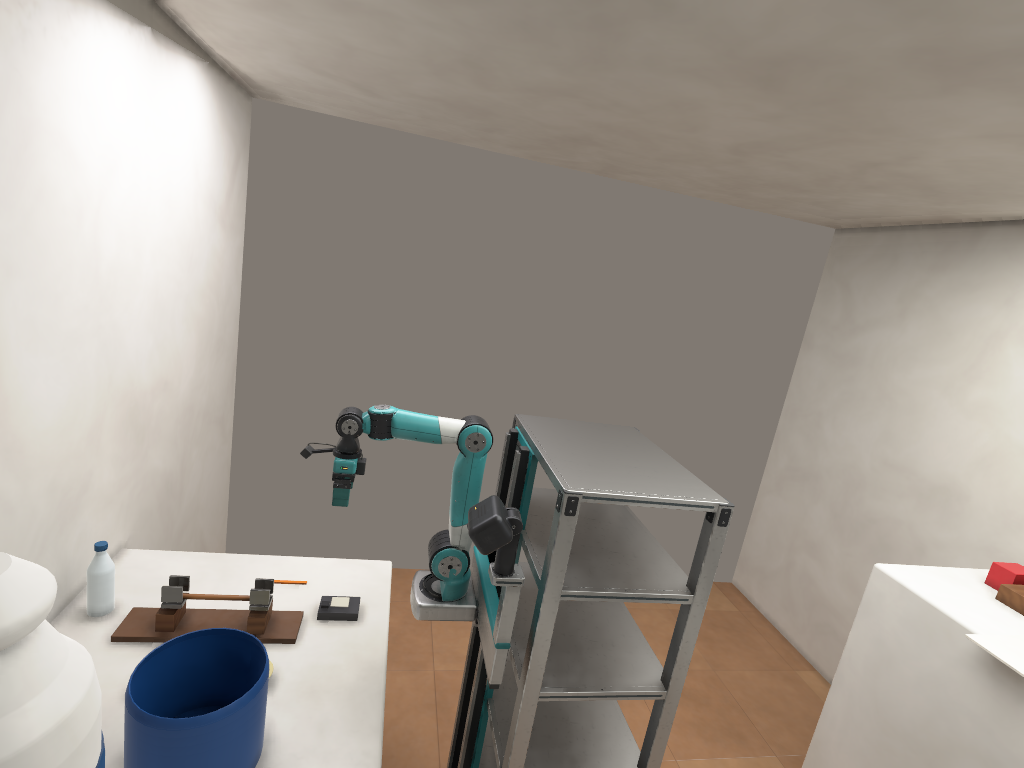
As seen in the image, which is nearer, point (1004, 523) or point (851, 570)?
point (1004, 523)

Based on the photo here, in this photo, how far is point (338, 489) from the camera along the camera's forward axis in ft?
4.194

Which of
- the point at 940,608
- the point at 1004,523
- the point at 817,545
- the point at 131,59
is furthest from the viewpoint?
the point at 817,545

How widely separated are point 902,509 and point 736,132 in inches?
88.55

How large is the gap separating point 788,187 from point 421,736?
3.132 m

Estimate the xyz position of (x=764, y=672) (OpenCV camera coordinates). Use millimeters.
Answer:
(1514, 1730, 3139)

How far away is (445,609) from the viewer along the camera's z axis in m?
1.393

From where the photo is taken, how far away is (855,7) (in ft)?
3.466

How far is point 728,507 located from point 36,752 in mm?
1221

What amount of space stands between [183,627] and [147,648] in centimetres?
9.6

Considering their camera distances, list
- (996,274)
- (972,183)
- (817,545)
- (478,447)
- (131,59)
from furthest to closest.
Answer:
(817,545) → (996,274) → (972,183) → (131,59) → (478,447)

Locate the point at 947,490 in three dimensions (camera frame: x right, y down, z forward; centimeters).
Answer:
(218.3, 53.4, 262.5)

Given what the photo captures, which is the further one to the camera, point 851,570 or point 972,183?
point 851,570

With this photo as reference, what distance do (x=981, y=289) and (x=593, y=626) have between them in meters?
2.646

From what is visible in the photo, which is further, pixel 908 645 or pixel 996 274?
pixel 996 274

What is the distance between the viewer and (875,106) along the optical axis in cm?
150.3

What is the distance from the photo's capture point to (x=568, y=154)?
2745mm

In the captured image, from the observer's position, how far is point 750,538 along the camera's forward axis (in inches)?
155.57

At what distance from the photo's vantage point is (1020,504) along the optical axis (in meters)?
2.320

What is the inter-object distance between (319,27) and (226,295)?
1.519m

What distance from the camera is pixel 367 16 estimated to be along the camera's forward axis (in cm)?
150.0

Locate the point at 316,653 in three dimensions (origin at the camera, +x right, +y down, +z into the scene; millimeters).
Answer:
(-594, 818, 1590)

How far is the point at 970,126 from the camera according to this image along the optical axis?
1526 millimetres
